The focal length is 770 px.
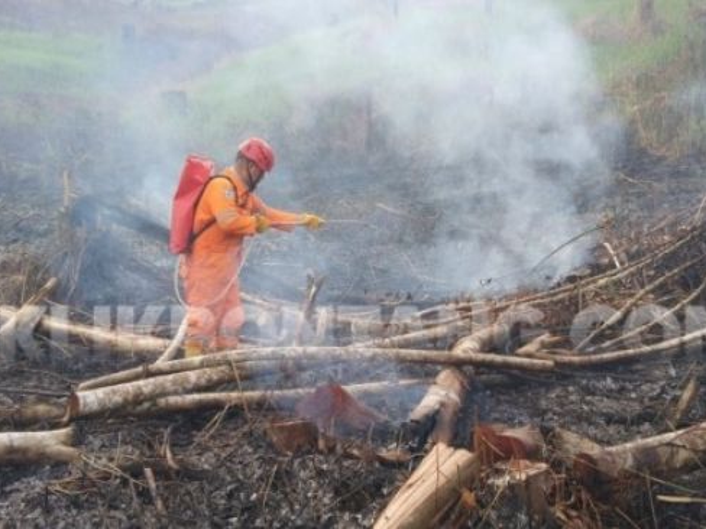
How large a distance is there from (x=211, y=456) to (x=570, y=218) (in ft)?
20.2

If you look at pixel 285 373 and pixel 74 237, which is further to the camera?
pixel 74 237

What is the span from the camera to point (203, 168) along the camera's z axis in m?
5.40

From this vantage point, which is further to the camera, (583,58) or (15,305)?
(583,58)

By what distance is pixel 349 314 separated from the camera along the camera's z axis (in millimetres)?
6234

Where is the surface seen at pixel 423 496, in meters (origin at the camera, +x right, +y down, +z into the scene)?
(0.29, 0.97, 3.23)

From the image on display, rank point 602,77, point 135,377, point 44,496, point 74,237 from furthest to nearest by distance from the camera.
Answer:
point 602,77 > point 74,237 > point 135,377 > point 44,496

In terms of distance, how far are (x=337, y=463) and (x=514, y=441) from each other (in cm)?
90

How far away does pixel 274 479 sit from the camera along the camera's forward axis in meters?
3.86

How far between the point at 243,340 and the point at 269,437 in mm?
1789

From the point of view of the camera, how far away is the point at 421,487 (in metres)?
3.28

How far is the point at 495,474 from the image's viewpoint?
3309mm

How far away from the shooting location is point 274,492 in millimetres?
3793

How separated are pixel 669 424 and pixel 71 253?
16.2 feet

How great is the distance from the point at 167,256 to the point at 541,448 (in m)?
6.08

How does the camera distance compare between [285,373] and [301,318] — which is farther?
[301,318]

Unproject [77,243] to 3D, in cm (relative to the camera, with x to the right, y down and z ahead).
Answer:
(-237, -18, 671)

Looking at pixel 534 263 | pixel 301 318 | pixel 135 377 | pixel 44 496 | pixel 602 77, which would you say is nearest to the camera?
pixel 44 496

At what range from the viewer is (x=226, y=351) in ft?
15.3

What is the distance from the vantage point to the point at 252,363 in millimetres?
4643

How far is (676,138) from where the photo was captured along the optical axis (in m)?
10.0

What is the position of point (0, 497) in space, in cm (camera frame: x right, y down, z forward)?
(-176, 117, 390)

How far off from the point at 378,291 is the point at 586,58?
682 centimetres
